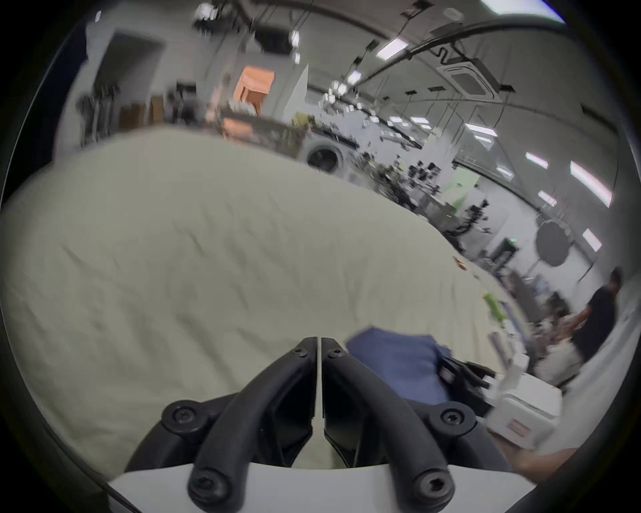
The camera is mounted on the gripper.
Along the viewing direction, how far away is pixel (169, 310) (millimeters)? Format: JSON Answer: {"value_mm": 149}
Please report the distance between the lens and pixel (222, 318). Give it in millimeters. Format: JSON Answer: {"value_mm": 177}
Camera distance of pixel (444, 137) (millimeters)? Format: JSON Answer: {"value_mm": 5243}
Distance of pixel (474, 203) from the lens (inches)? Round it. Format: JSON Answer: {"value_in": 154}
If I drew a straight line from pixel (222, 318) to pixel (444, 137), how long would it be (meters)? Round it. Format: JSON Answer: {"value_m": 8.36}
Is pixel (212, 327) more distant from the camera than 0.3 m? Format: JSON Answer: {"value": false}
